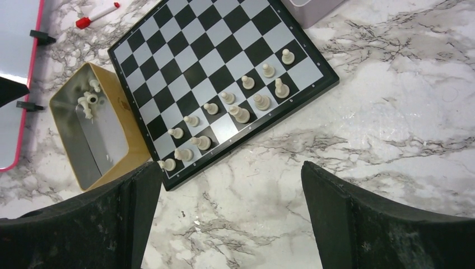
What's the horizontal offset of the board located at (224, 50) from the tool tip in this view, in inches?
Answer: 0.6 inches to the left
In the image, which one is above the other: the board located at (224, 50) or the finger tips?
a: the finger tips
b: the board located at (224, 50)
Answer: b: the board located at (224, 50)
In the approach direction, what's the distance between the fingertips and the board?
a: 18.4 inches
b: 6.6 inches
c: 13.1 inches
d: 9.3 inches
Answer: d: 9.3 inches
